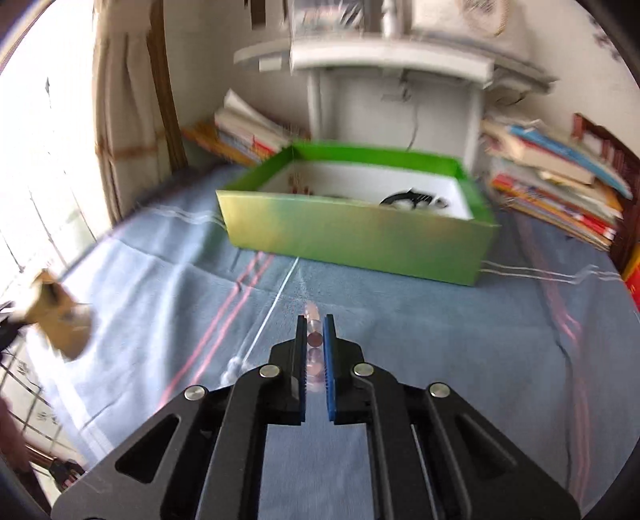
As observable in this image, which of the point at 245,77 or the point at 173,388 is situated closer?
the point at 173,388

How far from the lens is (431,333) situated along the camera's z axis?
0.181 meters

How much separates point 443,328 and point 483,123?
16.96 inches

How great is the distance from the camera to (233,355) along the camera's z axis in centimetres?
17.8

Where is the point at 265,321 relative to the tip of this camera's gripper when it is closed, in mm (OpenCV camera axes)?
(-44, 16, 74)

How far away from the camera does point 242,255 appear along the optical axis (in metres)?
0.275

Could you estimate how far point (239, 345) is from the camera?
0.607 ft

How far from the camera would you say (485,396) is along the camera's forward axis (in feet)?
0.424

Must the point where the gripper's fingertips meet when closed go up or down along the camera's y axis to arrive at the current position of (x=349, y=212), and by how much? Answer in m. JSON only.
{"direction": "up", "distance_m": 0.077}

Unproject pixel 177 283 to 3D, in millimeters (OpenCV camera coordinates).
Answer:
(-151, 25, 238)

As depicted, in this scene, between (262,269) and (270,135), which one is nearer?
(262,269)

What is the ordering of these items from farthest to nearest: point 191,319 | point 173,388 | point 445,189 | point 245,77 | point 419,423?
point 245,77
point 445,189
point 191,319
point 173,388
point 419,423

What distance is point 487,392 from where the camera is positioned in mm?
131

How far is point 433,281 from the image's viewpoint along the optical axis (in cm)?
22.3

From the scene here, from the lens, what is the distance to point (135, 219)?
386mm

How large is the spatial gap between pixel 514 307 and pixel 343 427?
0.650ft

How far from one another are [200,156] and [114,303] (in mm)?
434

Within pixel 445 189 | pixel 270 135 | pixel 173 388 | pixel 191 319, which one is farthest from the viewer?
pixel 270 135

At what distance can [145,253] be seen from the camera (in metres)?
0.293

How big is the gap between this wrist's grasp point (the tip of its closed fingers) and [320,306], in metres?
0.083

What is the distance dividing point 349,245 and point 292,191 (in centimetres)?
20.0

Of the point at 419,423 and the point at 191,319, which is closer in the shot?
the point at 419,423

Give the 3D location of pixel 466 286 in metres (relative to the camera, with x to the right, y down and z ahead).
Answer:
(0.150, 0.026, 0.214)

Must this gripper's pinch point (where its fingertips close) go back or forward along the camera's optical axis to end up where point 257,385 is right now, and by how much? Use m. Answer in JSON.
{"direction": "back", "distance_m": 0.060}

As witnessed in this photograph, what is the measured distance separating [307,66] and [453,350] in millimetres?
351

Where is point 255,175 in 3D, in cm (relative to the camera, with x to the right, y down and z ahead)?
(-7.9, -10.9, 29.9)

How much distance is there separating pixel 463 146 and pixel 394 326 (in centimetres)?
49.5
